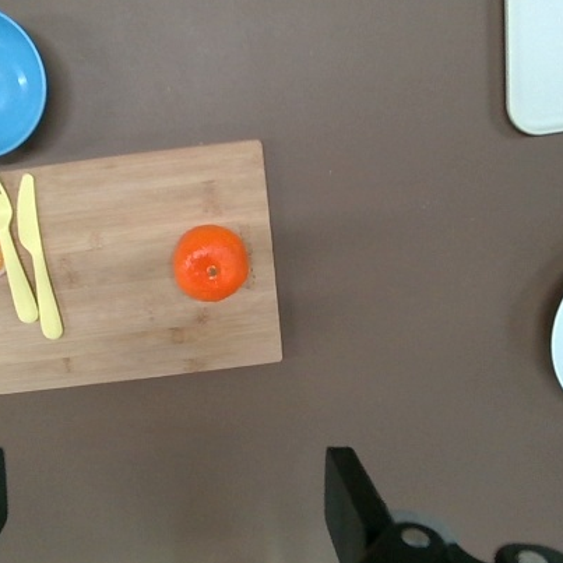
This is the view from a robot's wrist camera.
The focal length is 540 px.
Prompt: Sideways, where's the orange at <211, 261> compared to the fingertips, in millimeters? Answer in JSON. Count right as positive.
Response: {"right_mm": 19}

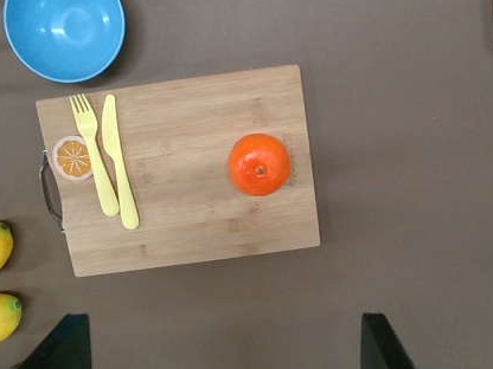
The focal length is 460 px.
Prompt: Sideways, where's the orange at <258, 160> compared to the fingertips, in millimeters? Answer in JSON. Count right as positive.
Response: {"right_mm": 13}

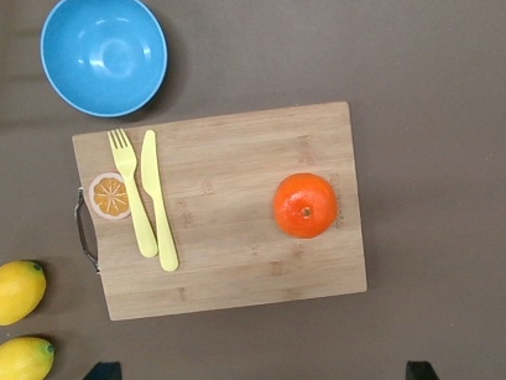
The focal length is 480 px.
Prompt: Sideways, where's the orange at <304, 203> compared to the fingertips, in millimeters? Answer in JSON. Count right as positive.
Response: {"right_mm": 19}

